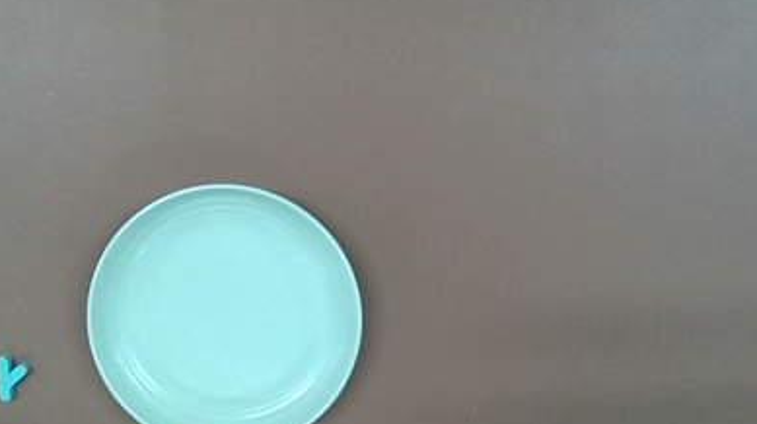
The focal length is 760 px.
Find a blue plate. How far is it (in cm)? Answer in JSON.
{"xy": [222, 304], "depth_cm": 56.4}
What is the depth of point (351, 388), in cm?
57.8
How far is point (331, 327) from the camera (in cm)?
56.1
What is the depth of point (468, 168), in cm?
55.0
